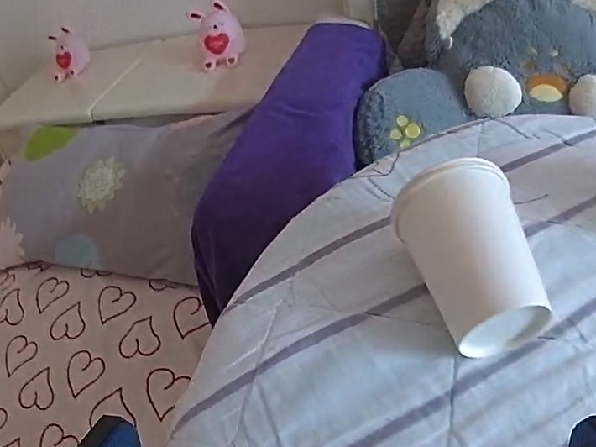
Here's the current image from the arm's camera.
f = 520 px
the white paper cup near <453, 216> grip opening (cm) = 6.0
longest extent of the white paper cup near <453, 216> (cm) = 11.0
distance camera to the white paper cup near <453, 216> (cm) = 27.1
